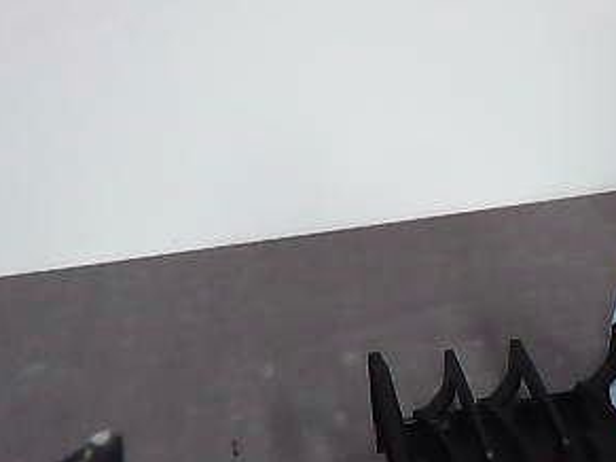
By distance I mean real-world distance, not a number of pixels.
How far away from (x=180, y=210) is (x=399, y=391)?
30.2 centimetres

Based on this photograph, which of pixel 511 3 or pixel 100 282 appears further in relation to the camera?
pixel 100 282

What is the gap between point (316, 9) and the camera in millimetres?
825

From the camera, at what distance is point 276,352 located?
0.769 meters

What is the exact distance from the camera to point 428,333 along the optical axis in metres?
0.768

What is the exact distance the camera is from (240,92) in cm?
85.6

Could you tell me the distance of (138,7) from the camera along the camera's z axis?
0.814 metres

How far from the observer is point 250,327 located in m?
0.805

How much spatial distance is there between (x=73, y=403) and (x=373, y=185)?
0.342 m

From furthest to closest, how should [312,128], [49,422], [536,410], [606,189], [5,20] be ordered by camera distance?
[606,189], [312,128], [5,20], [49,422], [536,410]

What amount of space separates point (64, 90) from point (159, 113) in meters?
0.080

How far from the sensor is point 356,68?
0.853 metres

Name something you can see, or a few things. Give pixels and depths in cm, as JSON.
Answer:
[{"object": "plate rack", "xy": [502, 460], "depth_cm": 61.0}]

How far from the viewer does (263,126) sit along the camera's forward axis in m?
0.873

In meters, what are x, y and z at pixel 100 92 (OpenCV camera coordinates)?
(-0.176, -0.118, 0.846)

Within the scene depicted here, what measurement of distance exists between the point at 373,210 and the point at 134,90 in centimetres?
24.7

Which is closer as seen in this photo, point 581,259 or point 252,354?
point 252,354

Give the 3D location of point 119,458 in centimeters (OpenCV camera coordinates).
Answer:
(-2.6, 3.2, 13.5)
